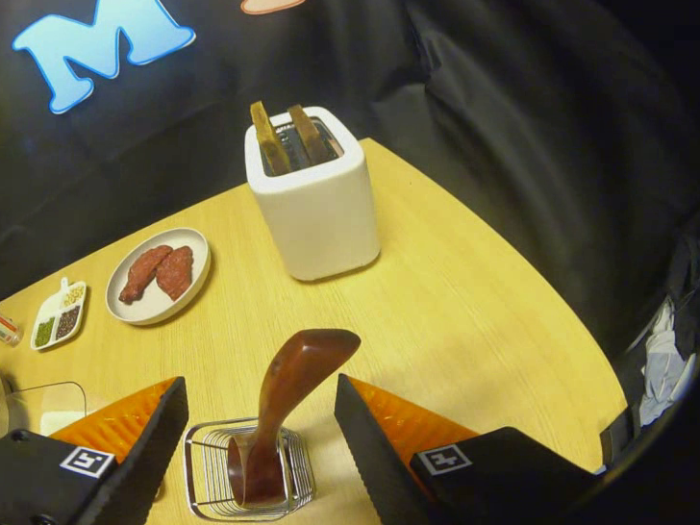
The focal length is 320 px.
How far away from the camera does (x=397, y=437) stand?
95 mm

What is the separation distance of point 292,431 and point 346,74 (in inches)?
31.23

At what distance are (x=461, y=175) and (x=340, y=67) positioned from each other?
1.394ft

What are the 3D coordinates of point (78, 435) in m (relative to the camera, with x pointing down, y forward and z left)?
(0.072, 0.058, 0.085)

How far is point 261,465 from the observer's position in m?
0.139

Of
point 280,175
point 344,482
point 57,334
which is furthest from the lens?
point 57,334

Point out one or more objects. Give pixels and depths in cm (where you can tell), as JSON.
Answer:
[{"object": "wire chopstick holder", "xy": [299, 475]}, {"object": "small divided dish", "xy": [58, 316], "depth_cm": 38.8}, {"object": "white toaster", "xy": [309, 191], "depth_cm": 27.3}, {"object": "wooden table", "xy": [462, 304], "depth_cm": 31.6}, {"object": "brown wooden spoon", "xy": [285, 396], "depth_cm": 11.8}]

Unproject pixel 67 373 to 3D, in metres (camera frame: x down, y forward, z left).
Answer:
(0.219, 0.310, 0.434)

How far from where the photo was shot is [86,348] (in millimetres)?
345

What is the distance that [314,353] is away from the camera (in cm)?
10.8

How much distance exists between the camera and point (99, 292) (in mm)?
433

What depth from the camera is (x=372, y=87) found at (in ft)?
2.173

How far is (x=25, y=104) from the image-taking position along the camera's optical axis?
0.281 metres

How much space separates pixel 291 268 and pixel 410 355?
0.571 feet

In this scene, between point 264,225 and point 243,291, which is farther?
point 264,225

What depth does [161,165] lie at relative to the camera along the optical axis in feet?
1.831

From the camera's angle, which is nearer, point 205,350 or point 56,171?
point 205,350

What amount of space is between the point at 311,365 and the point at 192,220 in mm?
522
